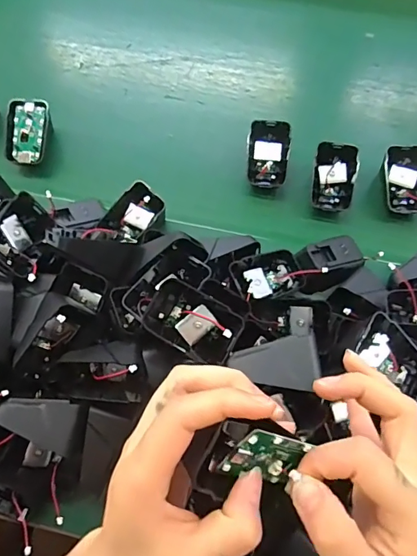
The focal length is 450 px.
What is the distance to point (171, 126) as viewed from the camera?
0.524 m

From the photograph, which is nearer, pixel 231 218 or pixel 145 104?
pixel 231 218

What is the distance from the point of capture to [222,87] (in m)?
0.547

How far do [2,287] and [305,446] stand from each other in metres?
0.249

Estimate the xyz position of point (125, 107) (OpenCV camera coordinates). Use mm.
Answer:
(-100, -205, 539)

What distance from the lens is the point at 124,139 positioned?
52.6 centimetres

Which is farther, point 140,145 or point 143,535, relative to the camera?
point 140,145

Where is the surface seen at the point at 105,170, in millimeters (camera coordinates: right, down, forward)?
(-119, -124, 515)

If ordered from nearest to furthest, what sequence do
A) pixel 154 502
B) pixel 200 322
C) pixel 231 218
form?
1. pixel 154 502
2. pixel 200 322
3. pixel 231 218

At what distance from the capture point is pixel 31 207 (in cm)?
37.8

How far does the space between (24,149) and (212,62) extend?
0.835 ft

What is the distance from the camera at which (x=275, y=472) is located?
0.733 feet

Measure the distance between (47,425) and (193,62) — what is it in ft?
1.486

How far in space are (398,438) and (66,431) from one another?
0.770 ft

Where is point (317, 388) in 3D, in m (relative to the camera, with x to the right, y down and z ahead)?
(0.058, 0.059, 0.239)

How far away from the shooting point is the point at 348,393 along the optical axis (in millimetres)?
236

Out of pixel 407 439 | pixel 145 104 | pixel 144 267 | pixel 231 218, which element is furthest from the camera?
pixel 145 104

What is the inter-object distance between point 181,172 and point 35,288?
0.218 meters

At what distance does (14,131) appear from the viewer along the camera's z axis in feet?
1.590

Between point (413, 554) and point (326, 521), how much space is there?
0.130ft

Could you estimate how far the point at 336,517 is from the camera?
0.664 ft

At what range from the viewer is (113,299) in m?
0.360
